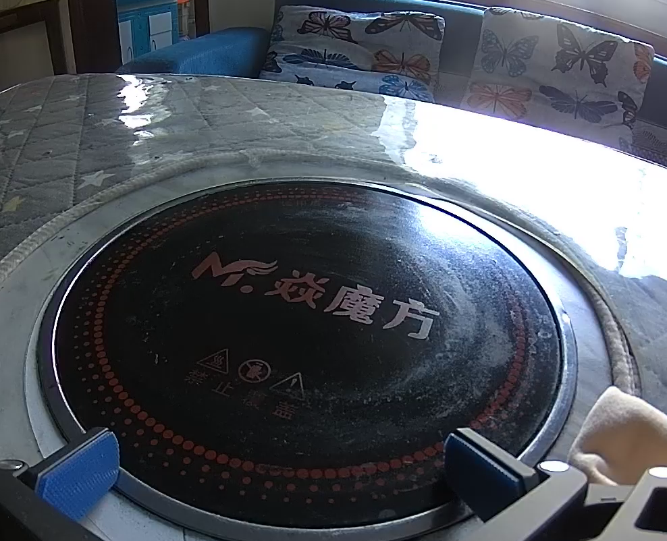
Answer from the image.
### How far off is the spot at pixel [414, 539] from whoever took this picture?
[A] 33.1 cm
[B] 12.8 cm
[C] 20.6 cm
[B] 12.8 cm

### Find the distance between the spot at pixel [496, 393] and the camera.
[A] 102.3 cm
[B] 57.1 cm
[C] 31.9 cm
[D] 17.8 cm
[D] 17.8 cm

### What is the depth value of the spot at pixel [625, 31]?
[A] 569.1 cm
[B] 249.0 cm
[C] 376.4 cm
[D] 164.7 cm
[D] 164.7 cm

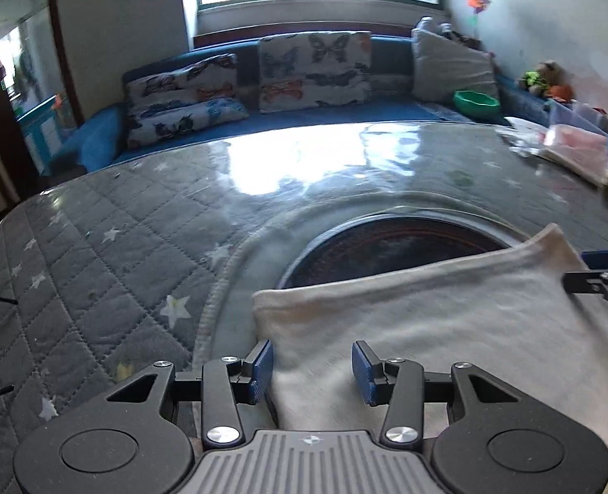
### How far off is the spot at pixel [266, 80] from whoever took this picture?
[A] 70.0 cm
[B] 143.3 cm
[C] 293.4 cm
[B] 143.3 cm

### Find the distance between the spot at pixel [294, 389] and the camera.
[A] 29.3 cm
[B] 15.7 cm
[C] 4.5 cm
[D] 8.4 cm
[B] 15.7 cm

### What is the depth value of the spot at pixel [143, 299]?
[A] 11.2 cm
[B] 74.5 cm
[C] 21.0 cm
[D] 39.6 cm
[C] 21.0 cm

